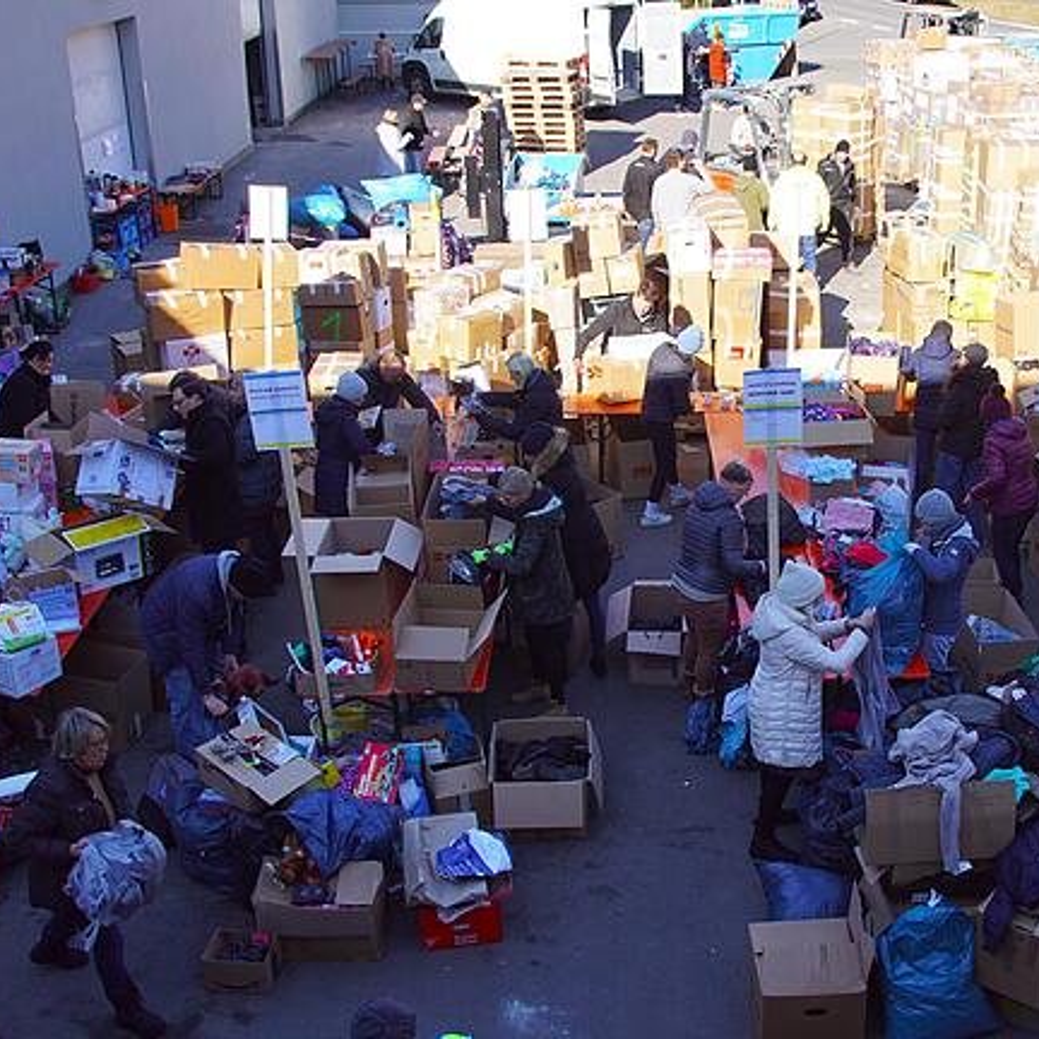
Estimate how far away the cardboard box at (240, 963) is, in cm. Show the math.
Edges: (201, 959), (278, 959)
Real size ≈ 33.4 cm
Apparent size = 278 - 201 = 77 px
Focal length ≈ 1390 px
Depth = focal length · real size / apparent size = 1390 · 33.4 / 77 = 602.9 cm
